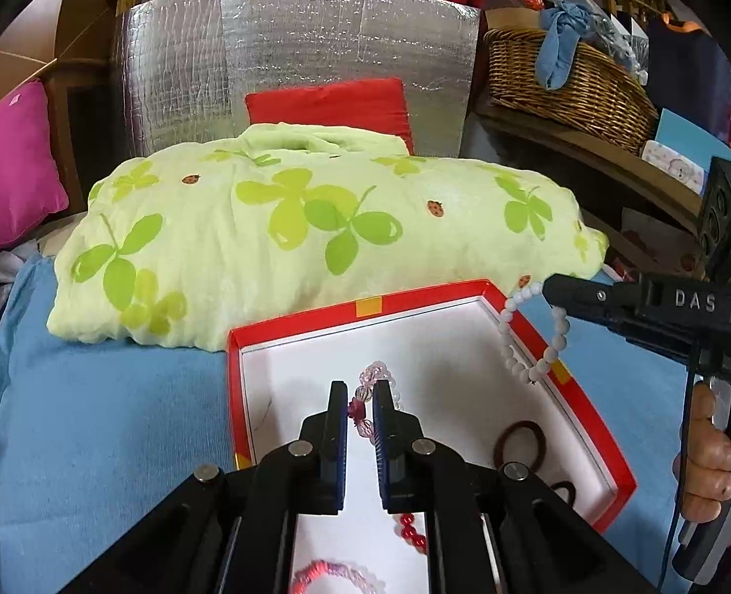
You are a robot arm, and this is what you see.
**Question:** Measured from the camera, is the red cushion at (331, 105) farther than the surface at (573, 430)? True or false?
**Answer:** true

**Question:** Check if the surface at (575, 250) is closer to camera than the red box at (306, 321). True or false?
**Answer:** false

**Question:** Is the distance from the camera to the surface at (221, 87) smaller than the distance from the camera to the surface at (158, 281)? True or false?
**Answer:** false

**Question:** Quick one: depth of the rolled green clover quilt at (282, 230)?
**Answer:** 24.8 centimeters

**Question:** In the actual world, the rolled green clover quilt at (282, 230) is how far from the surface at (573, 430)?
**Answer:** 31.4 centimeters

